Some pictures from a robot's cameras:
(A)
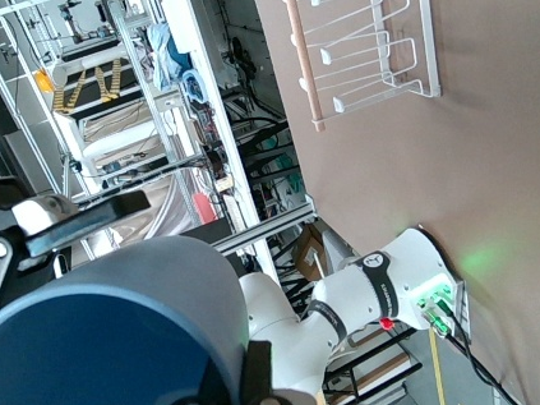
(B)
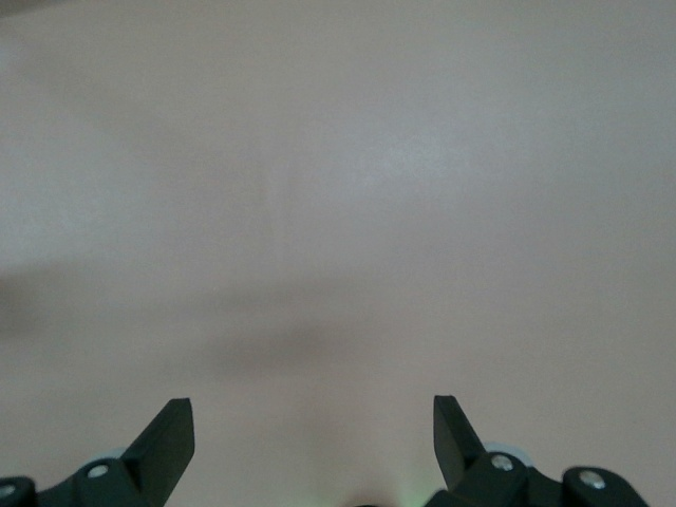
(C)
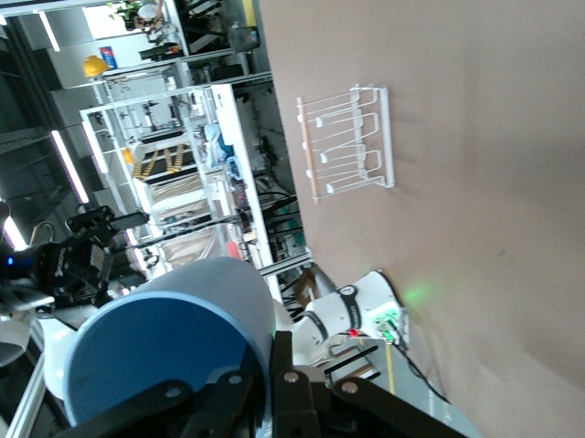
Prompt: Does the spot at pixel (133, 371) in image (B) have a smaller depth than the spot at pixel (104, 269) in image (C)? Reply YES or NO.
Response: NO.

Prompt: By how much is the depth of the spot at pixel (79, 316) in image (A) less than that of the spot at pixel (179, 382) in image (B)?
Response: 53.0 cm.

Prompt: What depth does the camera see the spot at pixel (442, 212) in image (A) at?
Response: About 89.0 cm.

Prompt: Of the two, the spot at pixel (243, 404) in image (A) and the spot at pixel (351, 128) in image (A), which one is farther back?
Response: The spot at pixel (351, 128) in image (A).

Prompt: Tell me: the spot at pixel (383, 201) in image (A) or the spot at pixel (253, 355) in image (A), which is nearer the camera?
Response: The spot at pixel (253, 355) in image (A).

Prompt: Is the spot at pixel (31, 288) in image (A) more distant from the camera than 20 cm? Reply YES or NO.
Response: YES.

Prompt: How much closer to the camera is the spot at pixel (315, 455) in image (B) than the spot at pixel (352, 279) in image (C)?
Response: 59.9 cm.

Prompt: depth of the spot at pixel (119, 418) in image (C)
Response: About 9.7 cm.

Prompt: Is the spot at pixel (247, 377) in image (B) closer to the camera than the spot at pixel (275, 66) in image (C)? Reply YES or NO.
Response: YES.

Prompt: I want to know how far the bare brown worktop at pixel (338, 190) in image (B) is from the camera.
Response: About 67.2 cm.

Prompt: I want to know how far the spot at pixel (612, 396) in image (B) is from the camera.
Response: About 69.4 cm.

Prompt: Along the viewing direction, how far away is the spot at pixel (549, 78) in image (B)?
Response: About 63.9 cm.

